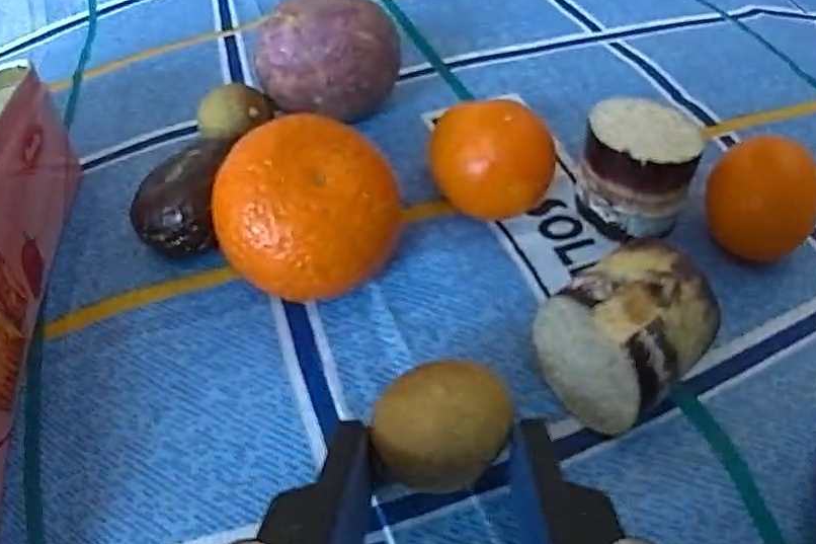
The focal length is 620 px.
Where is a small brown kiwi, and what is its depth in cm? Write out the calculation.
Position in the image: (442, 424)
Edges: (371, 426), (512, 426)
Size in pixels = 512 − 371 = 141 px
Physical size ≈ 2.7 cm
Depth = focal length × physical size / size in pixels = 620 × 2.7 / 141 = 11.9 cm
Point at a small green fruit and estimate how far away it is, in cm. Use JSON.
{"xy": [232, 110], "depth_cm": 18.5}
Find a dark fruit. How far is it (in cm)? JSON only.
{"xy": [179, 205], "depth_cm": 15.4}
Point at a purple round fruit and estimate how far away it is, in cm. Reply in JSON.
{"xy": [328, 55], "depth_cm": 18.0}
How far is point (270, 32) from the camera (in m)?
0.18
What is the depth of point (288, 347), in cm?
14.7
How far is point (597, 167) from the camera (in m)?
0.16
